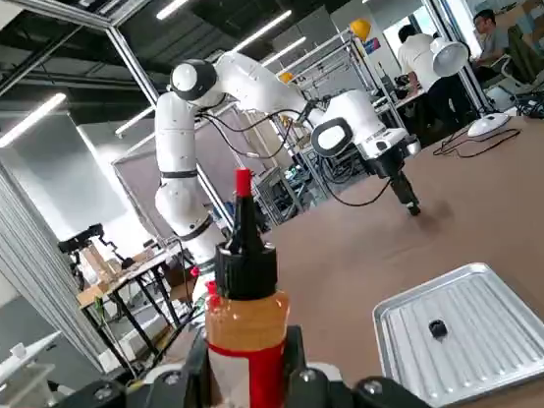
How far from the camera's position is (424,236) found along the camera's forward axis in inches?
32.91

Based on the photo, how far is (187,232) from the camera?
106.2cm

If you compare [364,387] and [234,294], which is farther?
[234,294]

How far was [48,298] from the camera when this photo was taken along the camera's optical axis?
3591 mm

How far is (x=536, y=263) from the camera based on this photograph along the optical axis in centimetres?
55.1

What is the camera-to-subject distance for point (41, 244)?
11.423 feet

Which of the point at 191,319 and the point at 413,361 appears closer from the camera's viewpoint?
the point at 413,361

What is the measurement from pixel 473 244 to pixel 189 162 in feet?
2.331

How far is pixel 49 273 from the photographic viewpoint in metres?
3.530

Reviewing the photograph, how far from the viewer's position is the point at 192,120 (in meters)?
1.019

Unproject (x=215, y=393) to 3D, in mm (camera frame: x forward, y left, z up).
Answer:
(126, 19, -63)

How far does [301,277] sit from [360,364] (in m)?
0.448

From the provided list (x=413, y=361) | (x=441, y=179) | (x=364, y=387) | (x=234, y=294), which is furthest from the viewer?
(x=441, y=179)

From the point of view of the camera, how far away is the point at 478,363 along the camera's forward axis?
0.439 metres

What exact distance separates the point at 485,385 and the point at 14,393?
9.146 ft

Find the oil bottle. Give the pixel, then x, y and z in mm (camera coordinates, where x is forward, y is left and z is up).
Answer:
[265,388], at (122, 2, -60)

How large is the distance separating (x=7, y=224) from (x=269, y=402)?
4.153 metres

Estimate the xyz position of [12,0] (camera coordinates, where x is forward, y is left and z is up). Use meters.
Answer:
(1.163, 0.793, 0.621)
